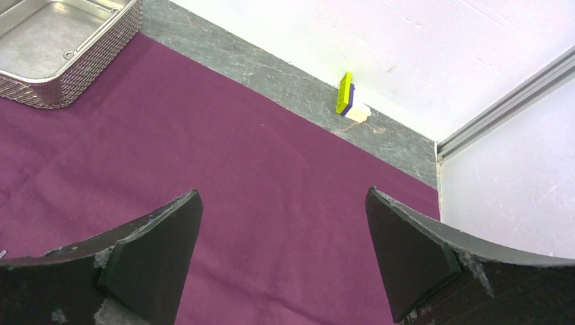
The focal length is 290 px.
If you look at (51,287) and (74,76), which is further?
(74,76)

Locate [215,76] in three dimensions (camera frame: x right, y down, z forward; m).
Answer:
(-0.122, -0.151, 0.510)

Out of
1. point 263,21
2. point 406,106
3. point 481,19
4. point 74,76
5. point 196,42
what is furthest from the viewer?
point 406,106

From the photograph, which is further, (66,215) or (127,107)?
(127,107)

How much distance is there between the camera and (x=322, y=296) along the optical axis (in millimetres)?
378

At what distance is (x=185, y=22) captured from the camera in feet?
1.839

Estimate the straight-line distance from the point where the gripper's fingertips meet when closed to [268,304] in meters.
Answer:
0.252

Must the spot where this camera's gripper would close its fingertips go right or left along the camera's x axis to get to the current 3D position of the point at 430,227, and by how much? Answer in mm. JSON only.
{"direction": "right", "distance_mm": 48}

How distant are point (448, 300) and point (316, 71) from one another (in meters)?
0.585

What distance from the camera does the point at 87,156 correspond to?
1.197ft

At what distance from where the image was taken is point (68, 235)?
315mm

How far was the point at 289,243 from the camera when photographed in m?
0.399

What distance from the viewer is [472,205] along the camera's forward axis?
0.520 m

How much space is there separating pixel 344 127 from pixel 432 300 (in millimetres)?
494

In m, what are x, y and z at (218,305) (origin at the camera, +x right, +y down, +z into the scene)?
(-0.076, 0.161, 0.331)

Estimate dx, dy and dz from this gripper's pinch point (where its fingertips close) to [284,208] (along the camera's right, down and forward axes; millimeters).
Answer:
(-1, 49, 275)

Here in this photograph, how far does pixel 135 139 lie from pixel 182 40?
23.2 centimetres

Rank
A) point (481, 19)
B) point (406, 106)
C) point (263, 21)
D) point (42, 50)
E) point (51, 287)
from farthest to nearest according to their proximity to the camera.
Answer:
point (406, 106)
point (263, 21)
point (481, 19)
point (42, 50)
point (51, 287)

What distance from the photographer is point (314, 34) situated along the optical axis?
1.869ft

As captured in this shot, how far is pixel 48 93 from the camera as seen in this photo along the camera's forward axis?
34.7cm

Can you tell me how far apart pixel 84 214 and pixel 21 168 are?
0.090 meters

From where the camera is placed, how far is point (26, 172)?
0.332 meters

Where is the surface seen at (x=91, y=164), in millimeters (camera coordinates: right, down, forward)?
(-242, 1, 362)

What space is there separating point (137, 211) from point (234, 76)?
290 millimetres

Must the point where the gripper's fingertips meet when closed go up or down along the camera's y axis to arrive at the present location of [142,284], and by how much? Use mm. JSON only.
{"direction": "down", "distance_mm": 20}

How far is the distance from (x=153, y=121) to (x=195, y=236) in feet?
1.089
